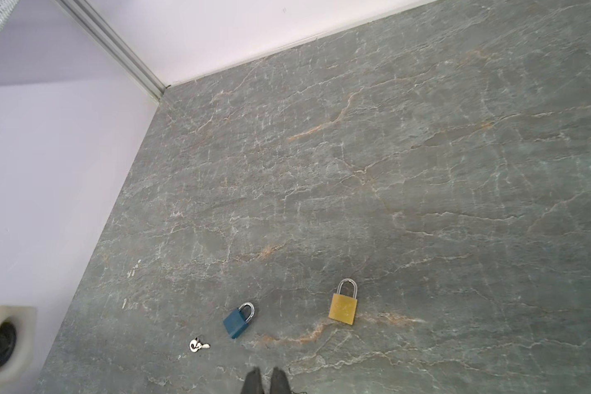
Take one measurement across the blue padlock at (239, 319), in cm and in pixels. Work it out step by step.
Real size: about 4.3 cm
Opposite edges: (227, 332), (253, 305)
Apparent size = sqrt((253 - 227)^2 + (332 - 305)^2) = 37 px
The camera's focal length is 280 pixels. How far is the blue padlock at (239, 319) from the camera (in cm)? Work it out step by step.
Depth = focal length * real size / apparent size = 280 * 4.3 / 37 = 32.5 cm
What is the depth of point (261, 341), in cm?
32.1
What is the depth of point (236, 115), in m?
0.512
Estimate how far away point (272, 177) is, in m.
0.410
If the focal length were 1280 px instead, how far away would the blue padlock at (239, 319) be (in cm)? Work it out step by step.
Depth = focal length * real size / apparent size = 1280 * 4.3 / 37 = 148.8 cm
